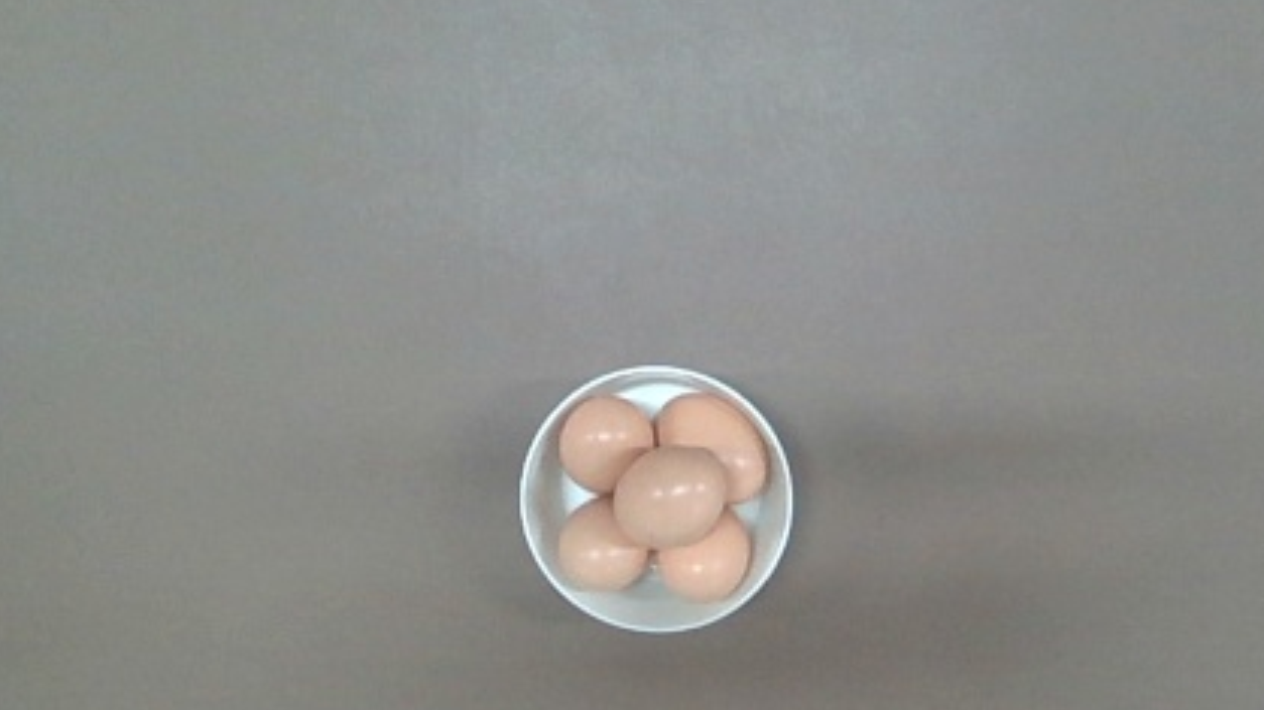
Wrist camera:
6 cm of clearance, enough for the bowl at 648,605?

no

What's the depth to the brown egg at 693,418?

51.8 cm

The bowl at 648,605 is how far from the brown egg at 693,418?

8.7 cm

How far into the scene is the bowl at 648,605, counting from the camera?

52.6 cm

